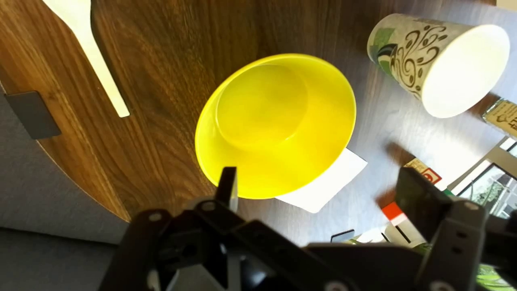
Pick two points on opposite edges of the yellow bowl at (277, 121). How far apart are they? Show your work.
True size: about 16.9 cm
Opposite edges: (199, 163), (351, 87)
Apparent size = sqrt((351 - 199)^2 + (163 - 87)^2) = 170 px
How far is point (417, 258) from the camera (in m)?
0.09
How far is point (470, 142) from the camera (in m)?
0.53
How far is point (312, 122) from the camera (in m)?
0.37
